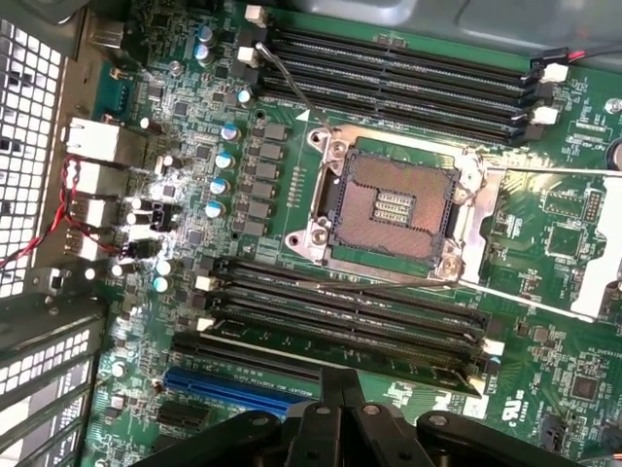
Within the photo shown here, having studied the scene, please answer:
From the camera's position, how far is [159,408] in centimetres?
20.9

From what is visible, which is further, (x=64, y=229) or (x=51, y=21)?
(x=64, y=229)

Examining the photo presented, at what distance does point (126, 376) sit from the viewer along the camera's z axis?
0.22 metres

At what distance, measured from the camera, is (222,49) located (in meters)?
0.20

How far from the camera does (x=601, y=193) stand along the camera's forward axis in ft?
0.65

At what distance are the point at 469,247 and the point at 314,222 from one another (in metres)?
0.08

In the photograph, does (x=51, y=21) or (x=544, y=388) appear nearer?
(x=51, y=21)

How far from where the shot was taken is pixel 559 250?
0.20 meters

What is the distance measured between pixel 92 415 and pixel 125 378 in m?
0.03

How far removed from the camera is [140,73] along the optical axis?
209 millimetres

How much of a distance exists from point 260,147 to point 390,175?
70 mm

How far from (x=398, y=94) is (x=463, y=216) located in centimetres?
7.1

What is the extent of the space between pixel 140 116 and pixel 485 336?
0.712 ft

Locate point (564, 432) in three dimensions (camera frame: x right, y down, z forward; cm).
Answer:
(13.4, 10.3, 20.0)

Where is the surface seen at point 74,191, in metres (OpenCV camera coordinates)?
(-0.115, -0.023, 0.185)

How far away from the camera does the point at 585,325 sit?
201 millimetres

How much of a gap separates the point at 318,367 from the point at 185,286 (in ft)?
0.28

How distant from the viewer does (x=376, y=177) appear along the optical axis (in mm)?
202

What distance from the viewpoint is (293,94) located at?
20.0 cm

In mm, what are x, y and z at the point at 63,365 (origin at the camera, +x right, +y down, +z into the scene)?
(-122, 63, 188)
